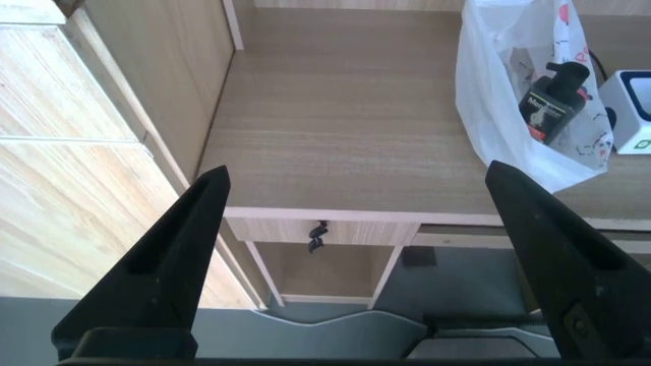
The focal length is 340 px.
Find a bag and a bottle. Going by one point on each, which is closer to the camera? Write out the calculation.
Bag: pixel (521, 34), depth ≈ 57.6 cm
Bottle: pixel (552, 102), depth ≈ 42.1 cm
Depths: 42.1 < 57.6
Answer: bottle
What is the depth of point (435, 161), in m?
0.486
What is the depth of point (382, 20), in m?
0.676
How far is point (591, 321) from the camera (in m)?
0.078
